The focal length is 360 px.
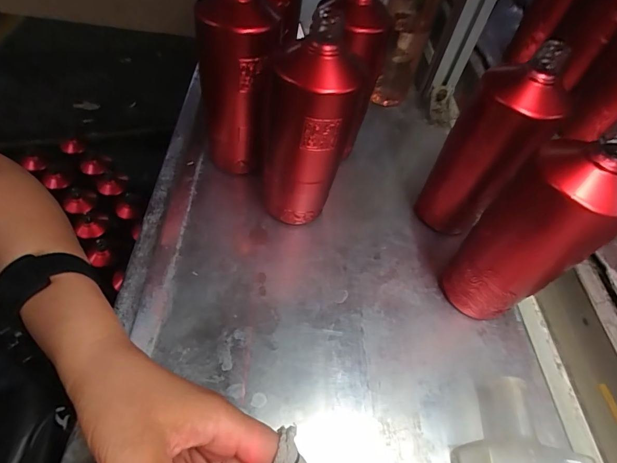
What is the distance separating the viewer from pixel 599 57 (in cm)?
59.9

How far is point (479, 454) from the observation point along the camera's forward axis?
11.10 inches

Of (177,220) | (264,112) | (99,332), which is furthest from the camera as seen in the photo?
(177,220)

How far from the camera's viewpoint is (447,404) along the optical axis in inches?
13.26

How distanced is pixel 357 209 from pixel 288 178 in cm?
11.9

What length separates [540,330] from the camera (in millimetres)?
433

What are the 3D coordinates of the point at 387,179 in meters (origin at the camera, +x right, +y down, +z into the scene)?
(0.113, -0.074, 0.522)

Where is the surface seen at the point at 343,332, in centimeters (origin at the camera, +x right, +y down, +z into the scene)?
(3.5, 10.0, 36.2)

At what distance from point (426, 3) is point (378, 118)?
187 millimetres

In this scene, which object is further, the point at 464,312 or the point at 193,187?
the point at 193,187

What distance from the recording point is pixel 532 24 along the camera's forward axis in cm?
71.9

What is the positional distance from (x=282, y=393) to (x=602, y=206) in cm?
28.5

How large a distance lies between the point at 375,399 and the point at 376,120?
442 millimetres

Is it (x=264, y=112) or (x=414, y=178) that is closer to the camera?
(x=264, y=112)

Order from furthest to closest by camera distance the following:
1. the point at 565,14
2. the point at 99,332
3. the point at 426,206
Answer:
the point at 565,14
the point at 426,206
the point at 99,332

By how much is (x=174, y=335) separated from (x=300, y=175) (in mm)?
192

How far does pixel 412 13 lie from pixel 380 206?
1.168 feet

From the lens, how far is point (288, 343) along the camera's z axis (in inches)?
13.55

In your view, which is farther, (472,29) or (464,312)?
(472,29)

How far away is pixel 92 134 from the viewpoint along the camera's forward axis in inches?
53.65

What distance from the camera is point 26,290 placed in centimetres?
24.5

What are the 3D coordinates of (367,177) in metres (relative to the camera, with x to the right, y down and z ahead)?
(0.081, -0.074, 0.510)

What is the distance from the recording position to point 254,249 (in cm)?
39.8
